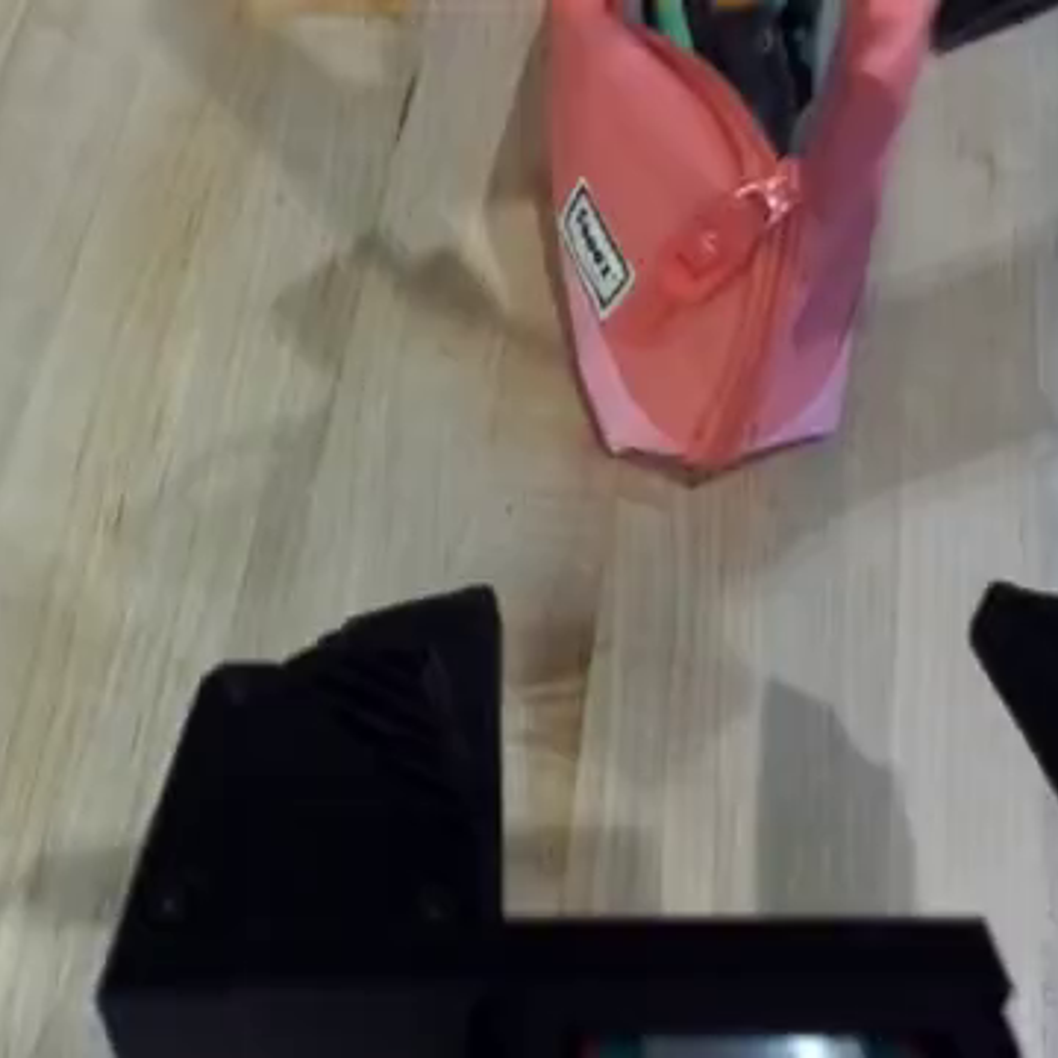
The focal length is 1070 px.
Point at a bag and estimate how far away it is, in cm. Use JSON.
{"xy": [712, 230], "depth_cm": 27.4}
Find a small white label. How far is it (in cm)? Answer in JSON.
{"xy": [606, 274], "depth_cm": 31.5}
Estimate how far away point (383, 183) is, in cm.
36.4
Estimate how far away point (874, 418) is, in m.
0.350
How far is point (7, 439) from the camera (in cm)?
32.4
